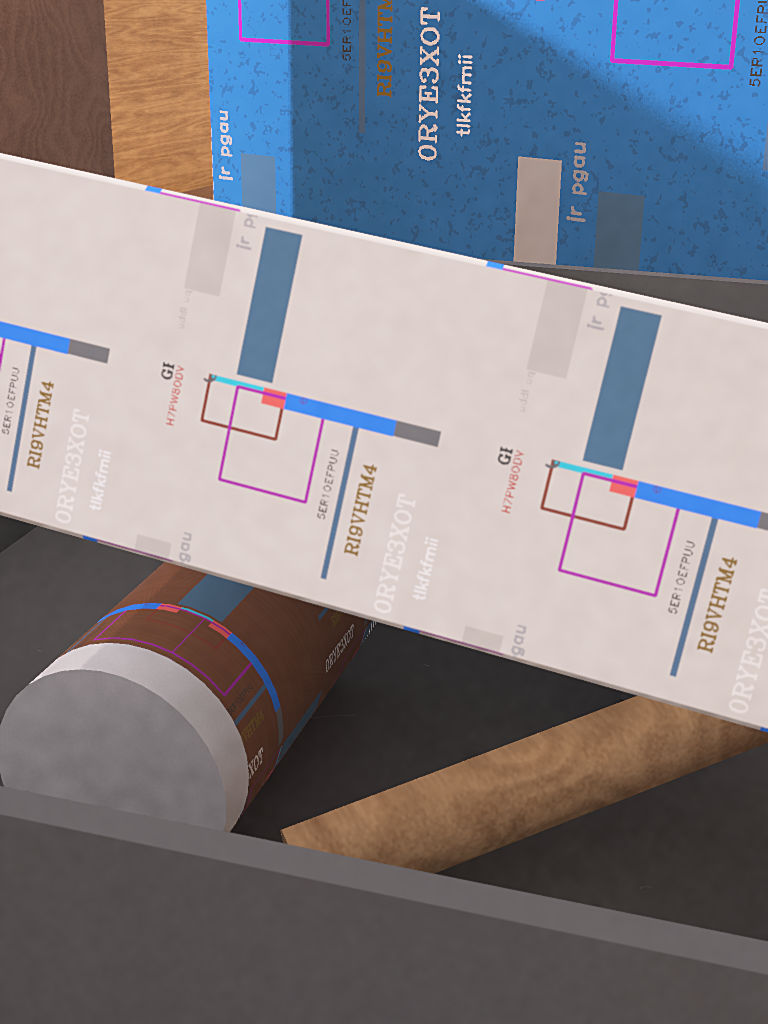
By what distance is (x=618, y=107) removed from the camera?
0.786m

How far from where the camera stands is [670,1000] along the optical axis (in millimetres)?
184

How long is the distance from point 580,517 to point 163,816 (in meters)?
0.197

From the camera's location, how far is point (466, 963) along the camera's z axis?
192mm

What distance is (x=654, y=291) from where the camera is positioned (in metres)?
0.544

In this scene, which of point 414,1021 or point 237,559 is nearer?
point 414,1021

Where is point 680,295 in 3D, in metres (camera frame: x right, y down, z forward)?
(0.116, -0.084, 0.542)

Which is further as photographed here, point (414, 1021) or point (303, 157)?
point (303, 157)

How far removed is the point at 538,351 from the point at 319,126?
2.397ft

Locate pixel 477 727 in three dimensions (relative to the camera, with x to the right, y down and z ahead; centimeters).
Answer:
(3.1, 7.0, 45.4)

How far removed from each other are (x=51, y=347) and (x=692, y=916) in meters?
0.239

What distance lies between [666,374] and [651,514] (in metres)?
0.020

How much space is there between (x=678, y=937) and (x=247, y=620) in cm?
22.3

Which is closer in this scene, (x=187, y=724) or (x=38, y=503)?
(x=38, y=503)

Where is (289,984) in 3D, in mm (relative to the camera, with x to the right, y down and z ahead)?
(-14, 69, 203)

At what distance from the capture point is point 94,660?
357mm

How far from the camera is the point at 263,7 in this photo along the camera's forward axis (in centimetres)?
88.9

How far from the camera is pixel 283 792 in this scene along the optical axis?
0.419m

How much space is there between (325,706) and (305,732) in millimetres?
18

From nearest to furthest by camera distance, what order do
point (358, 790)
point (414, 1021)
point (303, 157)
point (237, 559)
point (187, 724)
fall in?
point (414, 1021) < point (237, 559) < point (187, 724) < point (358, 790) < point (303, 157)

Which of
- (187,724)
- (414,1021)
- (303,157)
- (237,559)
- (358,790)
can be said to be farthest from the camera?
(303,157)

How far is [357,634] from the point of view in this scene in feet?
1.476

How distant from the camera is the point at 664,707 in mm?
375
